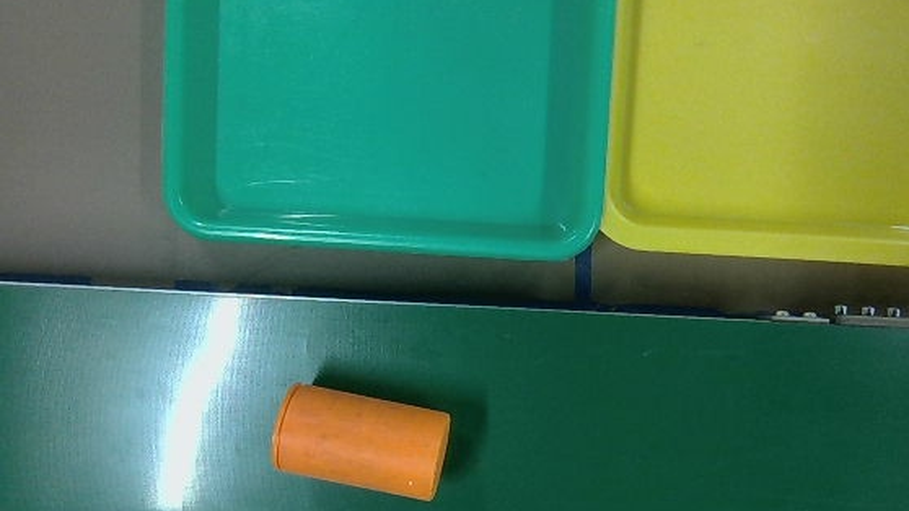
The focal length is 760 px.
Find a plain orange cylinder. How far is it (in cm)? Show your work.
Pixel: (338, 436)
Opposite edges: (275, 423), (444, 458)
Size in pixels = √((444 - 275)² + (458 - 423)²) = 173 px
True size ≈ 8.6 cm
Depth = focal length × true size / size in pixels = 760 × 8.6 / 173 = 37.8 cm
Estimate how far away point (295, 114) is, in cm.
44.9
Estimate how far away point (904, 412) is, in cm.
40.6
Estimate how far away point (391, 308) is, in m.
0.400
